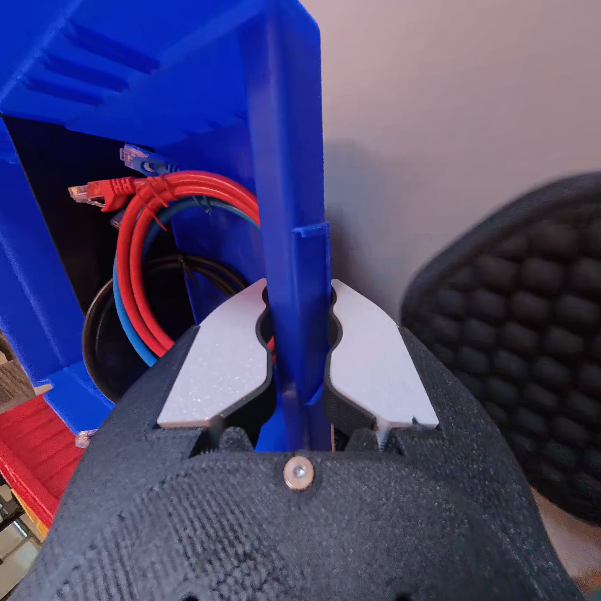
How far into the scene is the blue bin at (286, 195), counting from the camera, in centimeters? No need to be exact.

It's about 8 cm away.

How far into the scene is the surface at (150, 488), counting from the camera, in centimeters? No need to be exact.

It's about 5 cm away.

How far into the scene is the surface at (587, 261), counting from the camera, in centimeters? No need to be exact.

It's about 10 cm away.

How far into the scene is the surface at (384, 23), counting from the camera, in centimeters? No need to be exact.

It's about 12 cm away.

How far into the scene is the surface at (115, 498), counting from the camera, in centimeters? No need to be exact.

It's about 5 cm away.

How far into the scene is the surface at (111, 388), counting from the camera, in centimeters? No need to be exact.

It's about 18 cm away.

